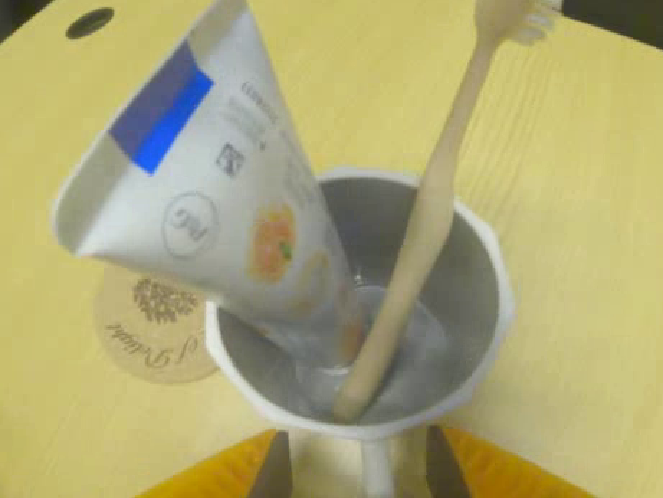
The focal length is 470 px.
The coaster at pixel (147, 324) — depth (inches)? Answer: 8.9 in
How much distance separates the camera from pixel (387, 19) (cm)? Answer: 32.2 cm
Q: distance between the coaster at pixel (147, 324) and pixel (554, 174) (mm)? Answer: 241 mm
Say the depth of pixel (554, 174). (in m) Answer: 0.237 m
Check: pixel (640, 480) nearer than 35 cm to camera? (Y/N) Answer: Y
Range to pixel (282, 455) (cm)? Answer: 13.7 cm
